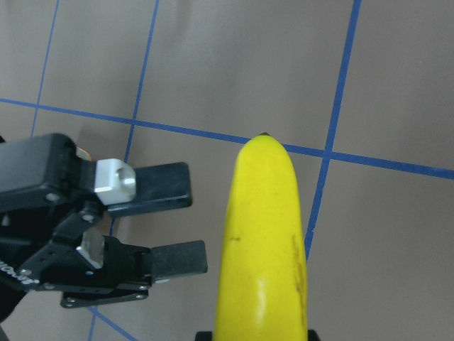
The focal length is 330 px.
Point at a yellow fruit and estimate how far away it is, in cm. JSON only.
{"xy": [262, 296], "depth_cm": 12.8}
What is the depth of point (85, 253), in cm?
18.0
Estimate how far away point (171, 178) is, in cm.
15.3
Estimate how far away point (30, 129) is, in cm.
90.2
